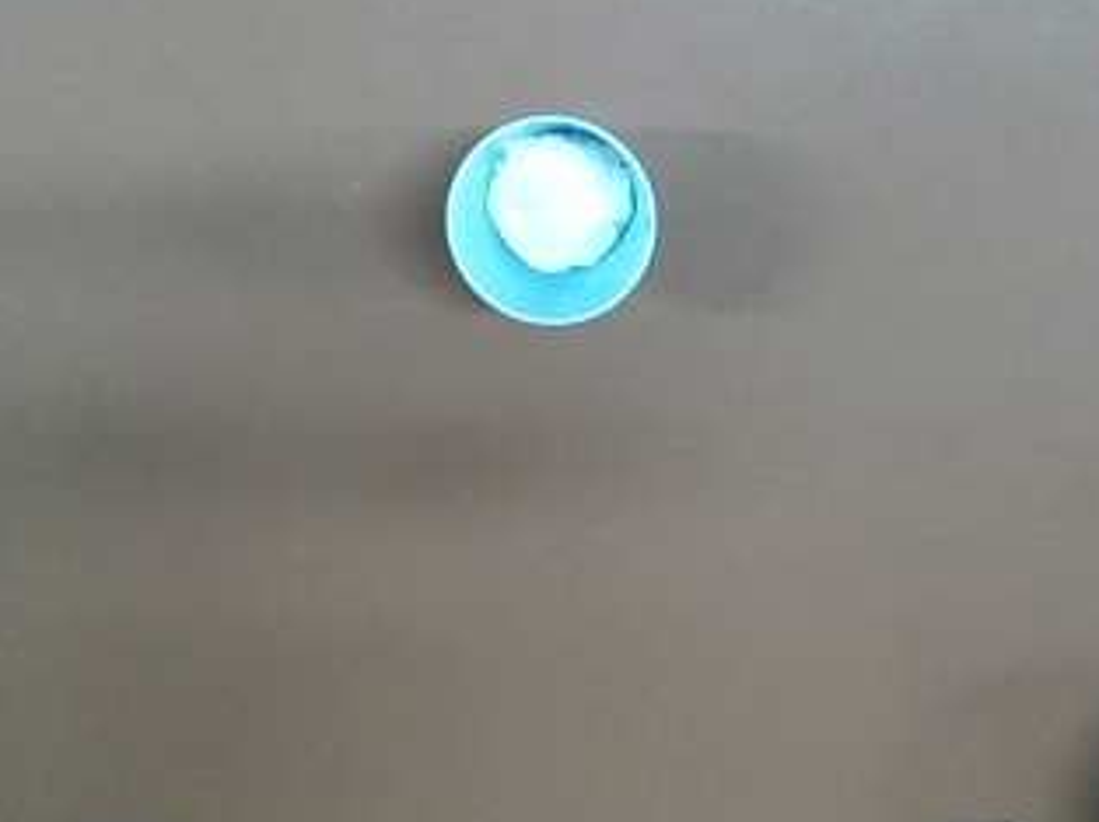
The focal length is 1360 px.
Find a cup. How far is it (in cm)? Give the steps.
Location: (551, 201)
Edges: (446, 220), (656, 220)
Apparent span = 656 - 446 = 210 px
Real span ≈ 8.3 cm
Distance = focal length * real span / apparent span = 1360 * 8.3 / 210 = 53.8 cm
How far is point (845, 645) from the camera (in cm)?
61.9
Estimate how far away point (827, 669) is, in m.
0.623
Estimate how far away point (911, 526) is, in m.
0.605
